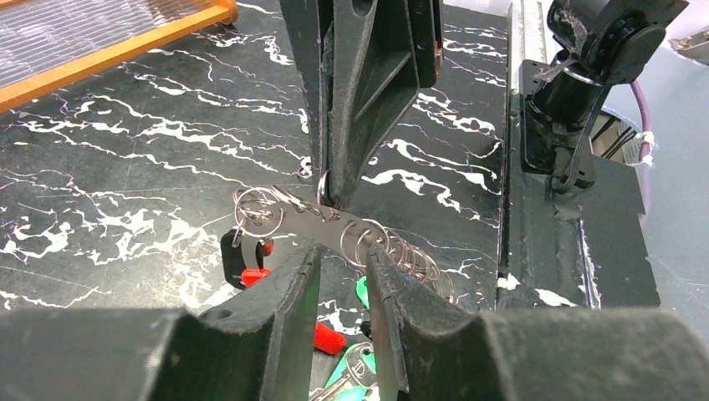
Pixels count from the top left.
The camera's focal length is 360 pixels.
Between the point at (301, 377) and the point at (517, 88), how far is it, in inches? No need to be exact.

Just about 17 in.

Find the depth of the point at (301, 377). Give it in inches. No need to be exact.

Roughly 4 in.

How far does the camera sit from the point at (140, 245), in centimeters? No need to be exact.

26 cm.

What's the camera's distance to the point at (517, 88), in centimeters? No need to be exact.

Estimated at 43 cm.

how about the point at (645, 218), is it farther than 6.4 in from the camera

yes

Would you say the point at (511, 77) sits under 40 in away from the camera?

yes

